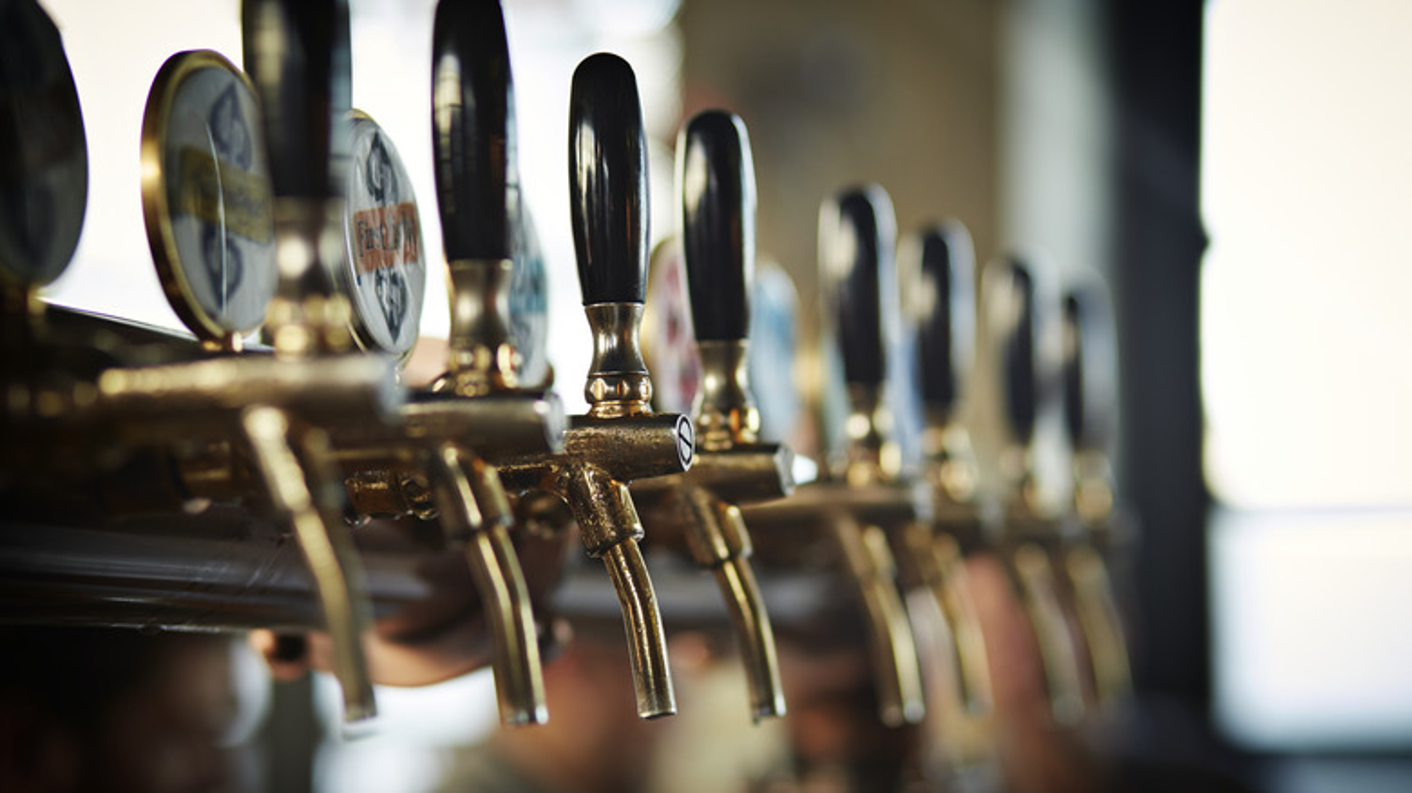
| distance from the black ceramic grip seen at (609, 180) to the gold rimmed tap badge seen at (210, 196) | 12.9 centimeters |
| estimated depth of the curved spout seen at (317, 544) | 57.6 centimeters |
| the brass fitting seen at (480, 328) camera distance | 64.4 centimeters |
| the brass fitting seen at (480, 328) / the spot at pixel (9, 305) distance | 14.1 centimeters |
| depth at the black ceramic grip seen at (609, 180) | 67.6 centimeters |
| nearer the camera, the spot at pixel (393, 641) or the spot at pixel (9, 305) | the spot at pixel (9, 305) |
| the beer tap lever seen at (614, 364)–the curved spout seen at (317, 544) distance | 15.2 centimeters |
